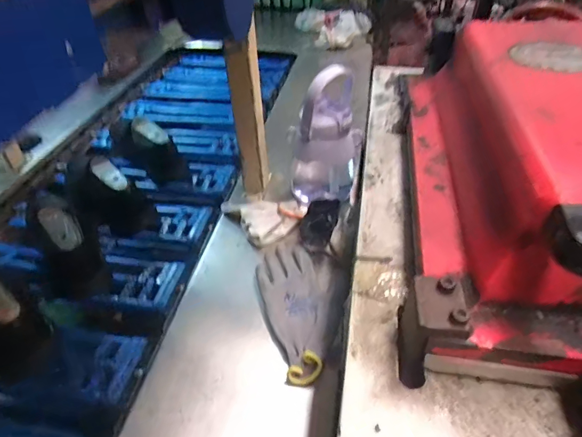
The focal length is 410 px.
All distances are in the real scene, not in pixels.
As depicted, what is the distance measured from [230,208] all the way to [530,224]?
49.4 cm

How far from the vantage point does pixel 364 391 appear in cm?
31.0

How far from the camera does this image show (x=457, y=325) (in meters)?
0.281

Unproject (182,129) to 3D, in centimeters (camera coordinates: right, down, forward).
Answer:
(-26.7, -21.8, 100.2)

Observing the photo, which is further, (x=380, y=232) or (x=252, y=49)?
(x=252, y=49)

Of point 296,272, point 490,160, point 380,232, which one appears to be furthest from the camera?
point 296,272

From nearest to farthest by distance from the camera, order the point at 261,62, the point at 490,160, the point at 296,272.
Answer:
the point at 490,160 → the point at 296,272 → the point at 261,62

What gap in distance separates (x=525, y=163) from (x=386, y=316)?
16.8cm

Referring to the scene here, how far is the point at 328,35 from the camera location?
132.3 centimetres

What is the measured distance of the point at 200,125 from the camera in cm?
101.6

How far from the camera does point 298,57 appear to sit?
1284mm

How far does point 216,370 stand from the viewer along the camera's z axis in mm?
483

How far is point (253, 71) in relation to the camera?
2.006 feet

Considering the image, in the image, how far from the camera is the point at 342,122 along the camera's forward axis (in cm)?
62.6

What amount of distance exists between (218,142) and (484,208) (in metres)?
0.706

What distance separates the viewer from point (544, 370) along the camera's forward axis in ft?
0.936

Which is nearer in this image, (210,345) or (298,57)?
(210,345)

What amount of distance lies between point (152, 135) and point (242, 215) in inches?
11.24

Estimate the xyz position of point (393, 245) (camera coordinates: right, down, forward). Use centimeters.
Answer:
(10.7, 2.8, 42.6)

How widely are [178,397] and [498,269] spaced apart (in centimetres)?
36.2

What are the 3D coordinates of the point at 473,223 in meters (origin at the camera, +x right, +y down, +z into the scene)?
(0.158, 0.004, 0.353)

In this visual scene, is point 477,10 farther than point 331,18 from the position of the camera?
No

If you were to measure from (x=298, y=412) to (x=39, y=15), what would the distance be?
424 millimetres
